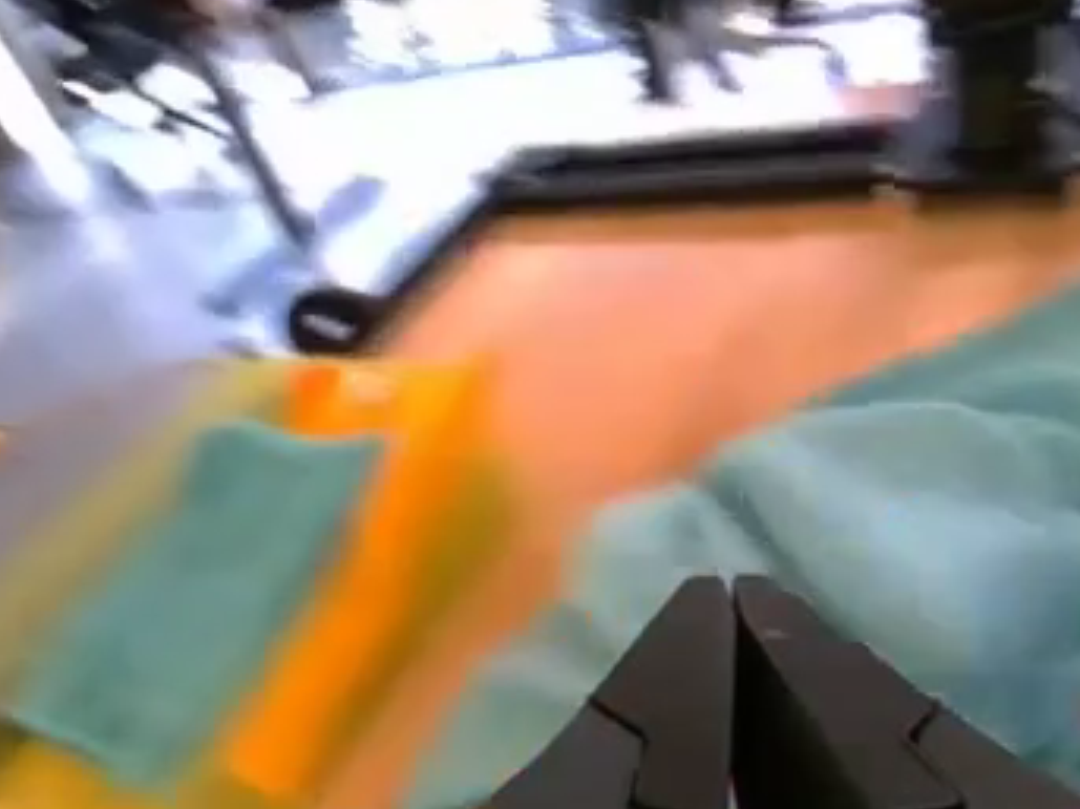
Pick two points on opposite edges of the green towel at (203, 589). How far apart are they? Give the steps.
Real size: about 15.5 cm
Endpoints: (80, 754), (314, 442)
Apparent size = sqrt((314 - 80)^2 + (754 - 442)^2) = 390 px
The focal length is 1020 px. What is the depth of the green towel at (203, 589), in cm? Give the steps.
Distance = focal length * real size / apparent size = 1020 * 15.5 / 390 = 40.5 cm
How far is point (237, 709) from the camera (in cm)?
36.6
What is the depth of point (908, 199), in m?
0.62
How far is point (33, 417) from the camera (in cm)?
287.5
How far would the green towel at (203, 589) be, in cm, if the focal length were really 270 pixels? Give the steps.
Distance = focal length * real size / apparent size = 270 * 15.5 / 390 = 10.7 cm
